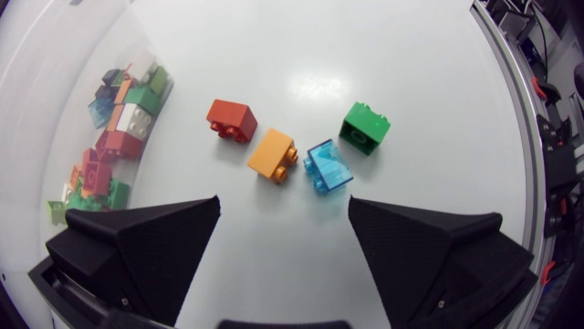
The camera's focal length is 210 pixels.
Input: For this image, determine the depth of point 202,72. In centimeters, please.
Output: about 21.4 cm
Input: How far does the camera sit from point 162,181 in centimeters?
Output: about 17.8 cm
Input: Distance from camera: which is greater, point 357,80 or point 229,11?
Output: point 229,11
